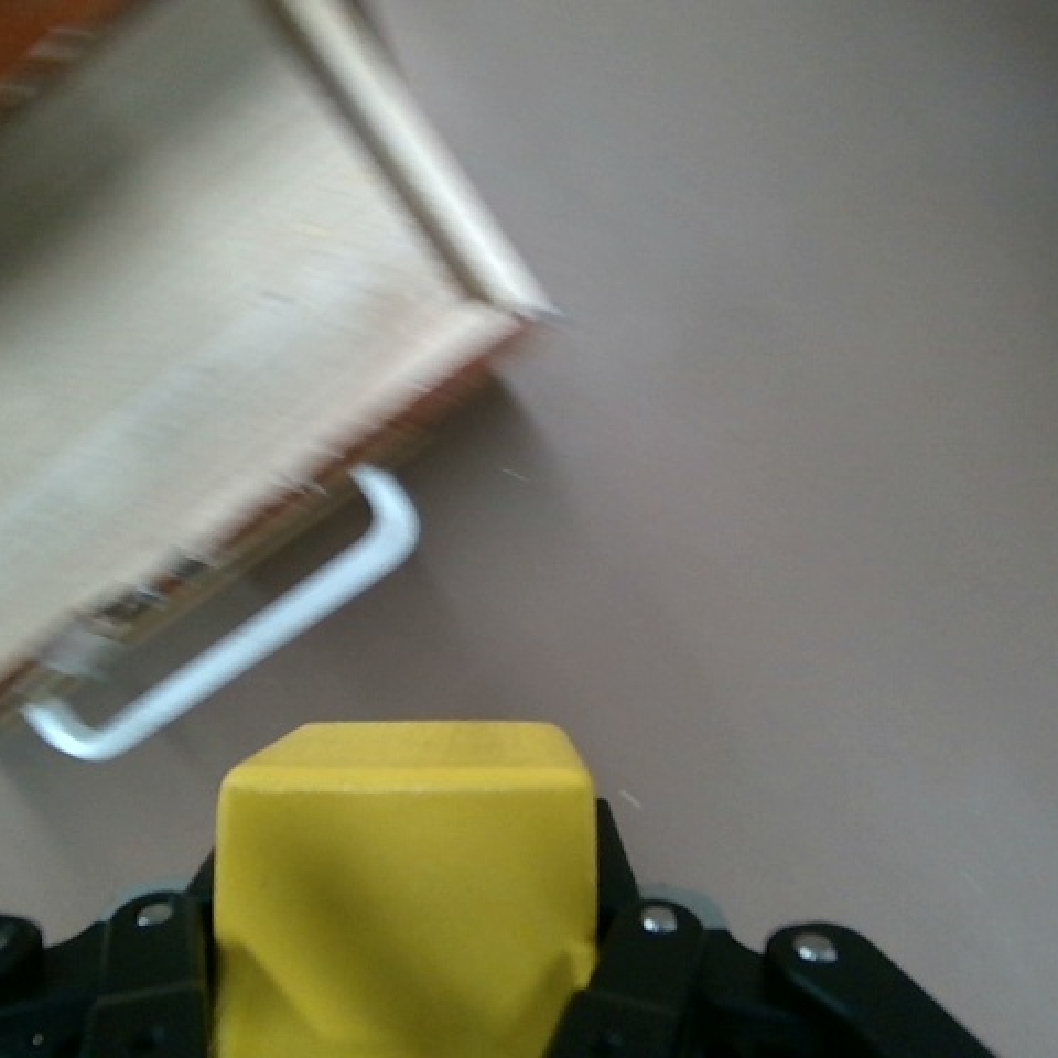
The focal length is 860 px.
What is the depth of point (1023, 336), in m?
0.439
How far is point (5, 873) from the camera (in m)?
0.494
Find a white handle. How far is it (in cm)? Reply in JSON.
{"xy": [389, 541], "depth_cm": 31.3}
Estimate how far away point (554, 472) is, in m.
0.458
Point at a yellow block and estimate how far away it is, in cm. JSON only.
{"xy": [408, 865], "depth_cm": 10.9}
